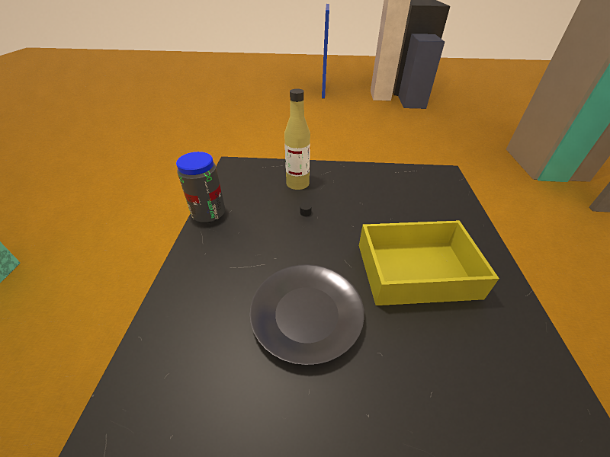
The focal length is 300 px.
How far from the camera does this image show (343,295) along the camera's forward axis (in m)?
0.52

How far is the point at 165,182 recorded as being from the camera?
1.89 metres

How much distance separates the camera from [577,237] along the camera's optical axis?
60.99 inches

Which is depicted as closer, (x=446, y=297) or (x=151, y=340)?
(x=151, y=340)

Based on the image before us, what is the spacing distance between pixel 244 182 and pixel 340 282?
404mm

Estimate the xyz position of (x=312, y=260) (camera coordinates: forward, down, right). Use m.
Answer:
(0.590, 0.062, 0.014)

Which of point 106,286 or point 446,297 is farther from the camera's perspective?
point 106,286

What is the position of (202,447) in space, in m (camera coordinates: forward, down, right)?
(0.365, 0.267, -0.125)

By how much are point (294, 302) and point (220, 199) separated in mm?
291

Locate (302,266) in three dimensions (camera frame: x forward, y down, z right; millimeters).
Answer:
(551, 71, -5)

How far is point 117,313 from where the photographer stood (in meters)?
1.20

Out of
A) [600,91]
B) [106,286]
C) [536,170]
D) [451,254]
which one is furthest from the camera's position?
[536,170]

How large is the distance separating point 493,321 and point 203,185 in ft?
1.89

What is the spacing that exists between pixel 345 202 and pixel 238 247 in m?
0.28

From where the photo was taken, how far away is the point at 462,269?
0.57 m

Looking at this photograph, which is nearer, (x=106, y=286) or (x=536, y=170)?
(x=106, y=286)

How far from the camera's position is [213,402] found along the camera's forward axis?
15.81 inches

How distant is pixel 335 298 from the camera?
0.52 m

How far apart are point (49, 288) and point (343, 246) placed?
1.37 metres

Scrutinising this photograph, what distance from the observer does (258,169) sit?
32.94 inches

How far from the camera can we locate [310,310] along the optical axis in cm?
50.2

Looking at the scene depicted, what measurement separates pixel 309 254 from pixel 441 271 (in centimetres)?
25.4

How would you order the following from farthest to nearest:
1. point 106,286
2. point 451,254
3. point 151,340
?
1. point 106,286
2. point 451,254
3. point 151,340
